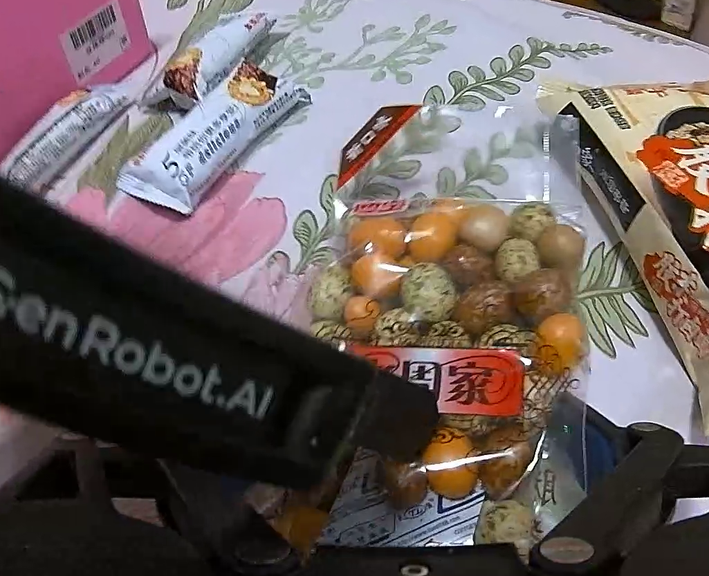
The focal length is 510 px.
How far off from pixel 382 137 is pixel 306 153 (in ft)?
0.170

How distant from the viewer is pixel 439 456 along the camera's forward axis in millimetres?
129

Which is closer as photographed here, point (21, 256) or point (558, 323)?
point (21, 256)

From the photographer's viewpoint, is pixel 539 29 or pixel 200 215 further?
pixel 539 29

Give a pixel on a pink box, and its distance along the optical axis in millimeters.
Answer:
(20, 34), 225 millimeters

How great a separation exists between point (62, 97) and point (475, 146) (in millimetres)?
255

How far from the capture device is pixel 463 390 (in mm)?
139

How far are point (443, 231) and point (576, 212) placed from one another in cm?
7.8

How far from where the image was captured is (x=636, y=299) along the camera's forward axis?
18.1 cm

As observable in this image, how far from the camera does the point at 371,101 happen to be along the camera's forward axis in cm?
26.2

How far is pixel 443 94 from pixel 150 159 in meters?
0.154

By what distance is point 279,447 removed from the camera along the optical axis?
0.066 m

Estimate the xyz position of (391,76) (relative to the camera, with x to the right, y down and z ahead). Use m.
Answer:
(0.019, -0.120, 0.276)

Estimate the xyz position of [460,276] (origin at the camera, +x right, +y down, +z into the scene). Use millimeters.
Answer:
(33, -3, 159)

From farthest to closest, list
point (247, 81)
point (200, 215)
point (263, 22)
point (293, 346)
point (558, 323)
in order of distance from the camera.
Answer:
point (263, 22), point (247, 81), point (200, 215), point (558, 323), point (293, 346)

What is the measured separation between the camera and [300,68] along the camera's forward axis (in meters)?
0.289

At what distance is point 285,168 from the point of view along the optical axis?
0.778 ft

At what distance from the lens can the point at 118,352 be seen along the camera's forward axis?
4.9cm
